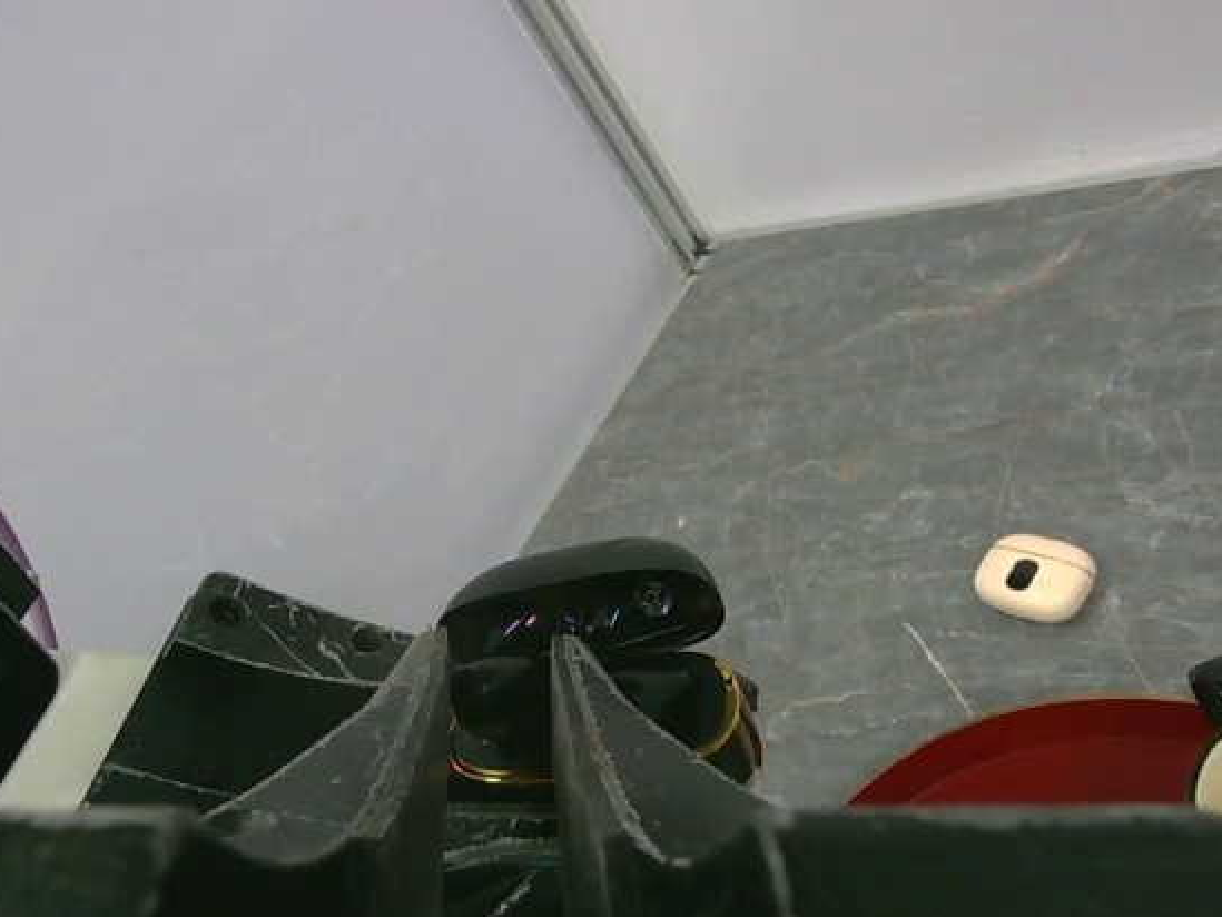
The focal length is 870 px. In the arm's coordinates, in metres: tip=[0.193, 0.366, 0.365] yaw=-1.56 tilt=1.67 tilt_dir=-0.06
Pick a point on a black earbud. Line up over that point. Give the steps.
Black earbud: at (501, 697)
Going straight down, the gripper lands at: (509, 663)
Error right in the image ≈ -0.002 m
Error up in the image ≈ -0.006 m
Image right, in the arm's axes = (cos(yaw), sin(yaw)) = (cos(-1.56), sin(-1.56)) = (0.011, -1.000)
Image up, in the arm's axes = (-sin(yaw), cos(yaw)) = (1.000, 0.011)
Move = error right * image right + error up * image up = -0.002 * (0.011, -1.000) + (-0.006) * (1.000, 0.011) = (-0.006, 0.002) m
Target = tip + move = (0.193, 0.366) + (-0.006, 0.002) = (0.187, 0.368) m
Length of the move = sqrt((-0.006)^2 + 0.002^2) = 0.006 m
Lined up already (within 0.02 m)? 0.006 < 0.02, so yes
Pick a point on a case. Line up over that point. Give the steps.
Case: at (697, 717)
Going straight down, the gripper lands at: (509, 663)
Error right in the image ≈ 0.024 m
Error up in the image ≈ -0.011 m
Image right, in the arm's axes = (cos(yaw), sin(yaw)) = (cos(-1.56), sin(-1.56)) = (0.011, -1.000)
Image up, in the arm's axes = (-sin(yaw), cos(yaw)) = (1.000, 0.011)
Move = error right * image right + error up * image up = 0.024 * (0.011, -1.000) + (-0.011) * (1.000, 0.011) = (-0.011, -0.024) m
Target = tip + move = (0.193, 0.366) + (-0.011, -0.024) = (0.182, 0.342) m
Length of the move = sqrt((-0.011)^2 + (-0.024)^2) = 0.026 m
Lined up already (within 0.02 m)? 0.026 >= 0.02, so no
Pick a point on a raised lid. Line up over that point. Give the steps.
Raised lid: at (586, 593)
Going straight down, the gripper lands at: (509, 663)
Error right in the image ≈ 0.015 m
Error up in the image ≈ 0.010 m
Image right, in the arm's axes = (cos(yaw), sin(yaw)) = (cos(-1.56), sin(-1.56)) = (0.011, -1.000)
Image up, in the arm's axes = (-sin(yaw), cos(yaw)) = (1.000, 0.011)
Move = error right * image right + error up * image up = 0.015 * (0.011, -1.000) + 0.010 * (1.000, 0.011) = (0.010, -0.015) m
Target = tip + move = (0.193, 0.366) + (0.010, -0.015) = (0.203, 0.351) m
Length of the move = sqrt(0.010^2 + (-0.015)^2) = 0.018 m
Lined up already (within 0.02 m)? 0.018 < 0.02, so yes
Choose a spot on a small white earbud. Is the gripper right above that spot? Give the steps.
Small white earbud: at (1036, 575)
Going straight down, the gripper lands at: (509, 663)
Error right in the image ≈ 0.099 m
Error up in the image ≈ 0.217 m
Image right, in the arm's axes = (cos(yaw), sin(yaw)) = (cos(-1.56), sin(-1.56)) = (0.011, -1.000)
Image up, in the arm's axes = (-sin(yaw), cos(yaw)) = (1.000, 0.011)
Move = error right * image right + error up * image up = 0.099 * (0.011, -1.000) + 0.217 * (1.000, 0.011) = (0.218, -0.097) m
Target = tip + move = (0.193, 0.366) + (0.218, -0.097) = (0.411, 0.269) m
Length of the move = sqrt(0.218^2 + (-0.097)^2) = 0.239 m
Lined up (within 0.02 m)? 0.239 >= 0.02, so no
